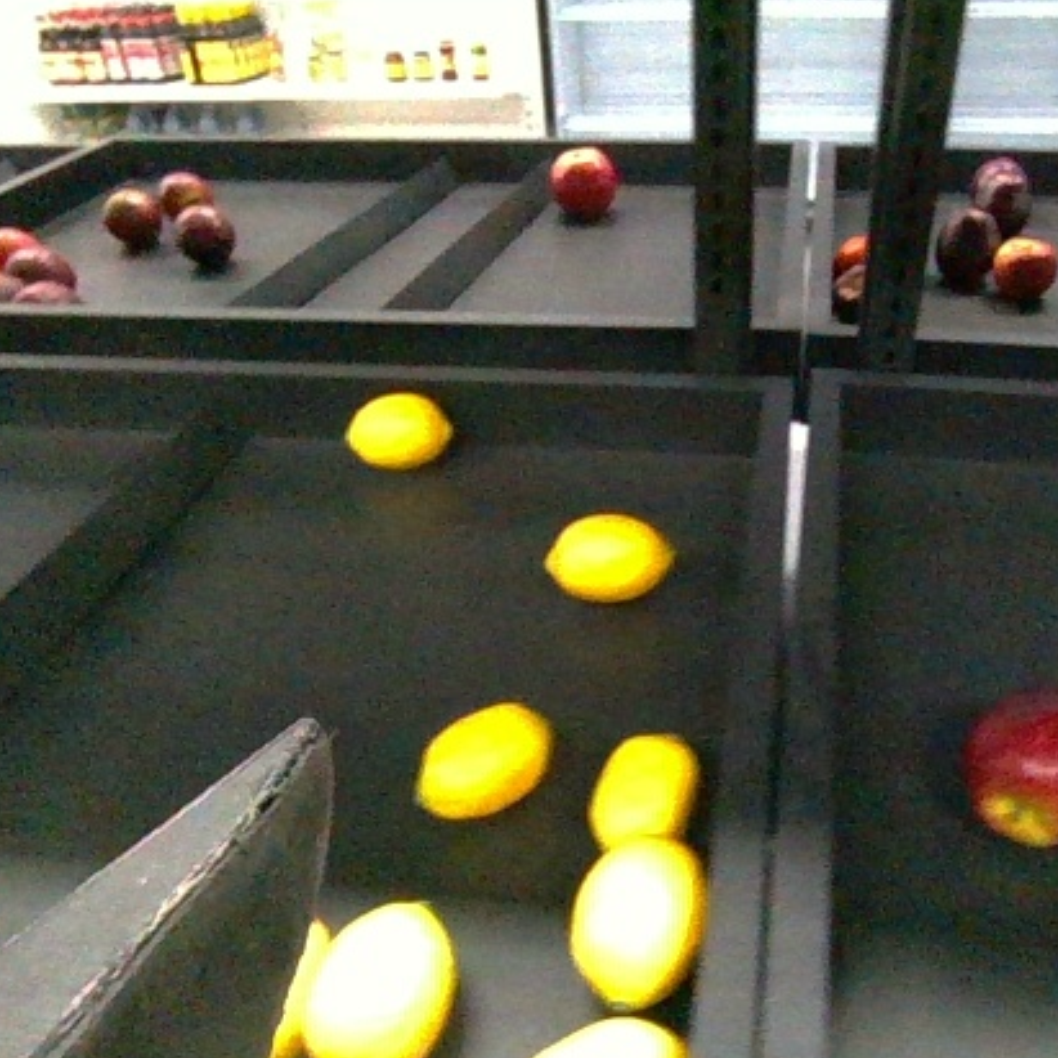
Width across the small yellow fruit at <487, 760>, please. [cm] Roughly 7.2 cm
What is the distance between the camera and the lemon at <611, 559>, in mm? Roughly 752 mm
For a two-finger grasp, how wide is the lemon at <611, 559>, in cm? Roughly 6.7 cm
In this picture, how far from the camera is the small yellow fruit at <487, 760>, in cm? Roughly 59.5 cm
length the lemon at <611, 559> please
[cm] Roughly 9.5 cm
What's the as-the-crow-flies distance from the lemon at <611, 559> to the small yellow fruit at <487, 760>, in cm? Roughly 20.4 cm
